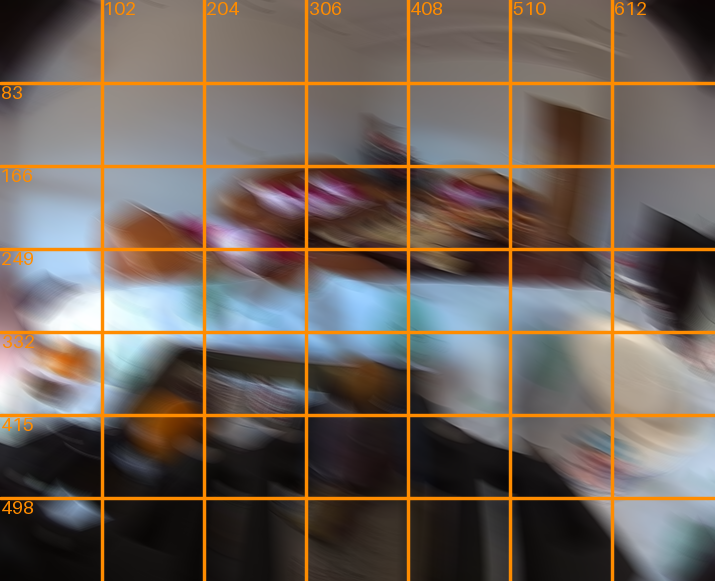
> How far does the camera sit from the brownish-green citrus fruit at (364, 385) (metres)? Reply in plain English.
Looks like 0.11 metres.
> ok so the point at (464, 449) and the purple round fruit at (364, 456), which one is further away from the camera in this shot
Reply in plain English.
The purple round fruit at (364, 456), it's more distant.
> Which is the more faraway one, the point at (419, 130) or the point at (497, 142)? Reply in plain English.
I'd go with the point at (419, 130).
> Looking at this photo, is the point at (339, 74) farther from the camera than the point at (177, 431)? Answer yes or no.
yes
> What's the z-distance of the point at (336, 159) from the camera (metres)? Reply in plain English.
Maybe 3.40 metres.
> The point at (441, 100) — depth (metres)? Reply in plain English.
It's about 3.17 metres away.
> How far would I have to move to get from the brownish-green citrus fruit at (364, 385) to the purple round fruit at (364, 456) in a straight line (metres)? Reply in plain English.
I'd say 0.04 metres.
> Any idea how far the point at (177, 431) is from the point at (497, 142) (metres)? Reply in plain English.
That's roughly 4.40 metres.
